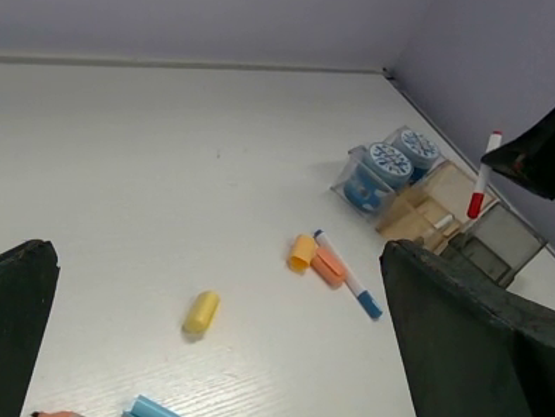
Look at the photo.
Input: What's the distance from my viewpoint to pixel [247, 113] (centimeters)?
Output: 79.0
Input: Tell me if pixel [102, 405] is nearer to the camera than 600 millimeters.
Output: Yes
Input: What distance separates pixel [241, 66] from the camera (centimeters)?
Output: 89.5
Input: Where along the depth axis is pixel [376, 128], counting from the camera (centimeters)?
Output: 90.4
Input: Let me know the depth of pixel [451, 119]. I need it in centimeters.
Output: 102.3
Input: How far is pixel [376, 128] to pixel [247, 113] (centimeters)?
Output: 23.4
